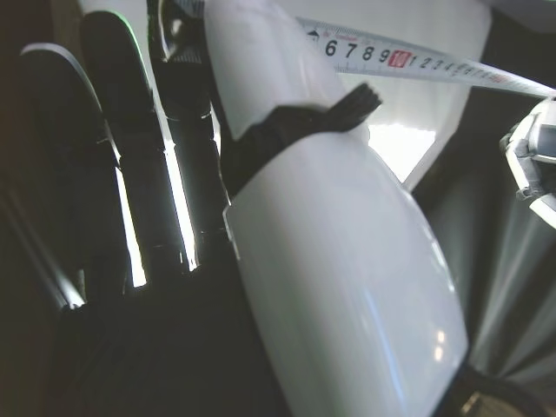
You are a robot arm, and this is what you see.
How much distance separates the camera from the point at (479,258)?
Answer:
74.5 cm from the camera.
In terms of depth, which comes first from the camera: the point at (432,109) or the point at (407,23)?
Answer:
The point at (407,23) sits closer.
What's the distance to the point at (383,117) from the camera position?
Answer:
I'd say 42.9 cm.
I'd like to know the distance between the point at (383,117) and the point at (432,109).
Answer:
Roughly 13.1 cm in a straight line.
